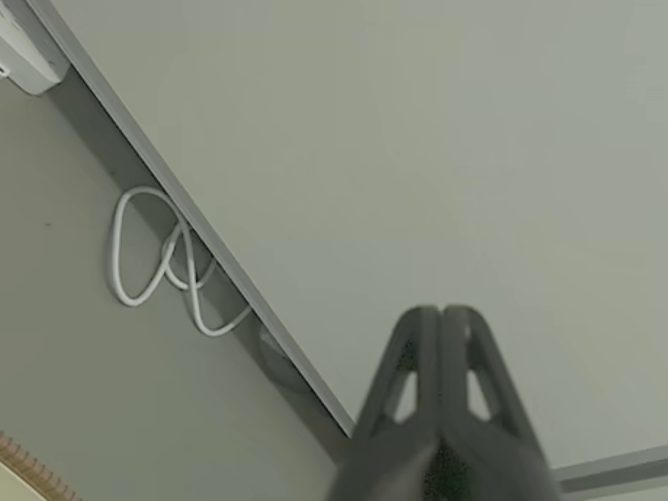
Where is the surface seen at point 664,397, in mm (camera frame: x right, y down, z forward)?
(383, 171, 775)

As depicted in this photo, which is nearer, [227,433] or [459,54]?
[459,54]

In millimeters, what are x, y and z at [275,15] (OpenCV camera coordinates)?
(-49, -208, 655)

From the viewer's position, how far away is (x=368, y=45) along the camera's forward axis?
64.7cm

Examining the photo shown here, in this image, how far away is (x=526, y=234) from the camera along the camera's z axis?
2.323ft

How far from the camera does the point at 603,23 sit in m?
0.582

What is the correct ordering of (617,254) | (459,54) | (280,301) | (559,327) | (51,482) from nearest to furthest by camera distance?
(51,482)
(459,54)
(617,254)
(559,327)
(280,301)

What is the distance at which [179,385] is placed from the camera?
0.800 metres

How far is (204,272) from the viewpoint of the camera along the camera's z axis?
887mm

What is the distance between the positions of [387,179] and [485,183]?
9.8 cm

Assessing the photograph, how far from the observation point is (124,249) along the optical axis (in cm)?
79.5

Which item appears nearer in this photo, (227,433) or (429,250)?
(429,250)

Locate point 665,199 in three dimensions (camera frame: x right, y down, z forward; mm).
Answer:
(319, -50, 648)

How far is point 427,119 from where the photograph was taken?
0.670 m

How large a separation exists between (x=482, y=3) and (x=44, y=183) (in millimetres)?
447

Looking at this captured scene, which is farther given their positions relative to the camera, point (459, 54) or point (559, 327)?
point (559, 327)

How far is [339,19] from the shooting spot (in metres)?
0.641

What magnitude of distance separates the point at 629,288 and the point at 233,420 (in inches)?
18.67

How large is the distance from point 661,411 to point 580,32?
46.2cm

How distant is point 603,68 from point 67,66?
52.3cm

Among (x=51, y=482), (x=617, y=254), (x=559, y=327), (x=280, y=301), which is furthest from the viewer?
(x=280, y=301)

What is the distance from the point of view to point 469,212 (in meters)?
0.710
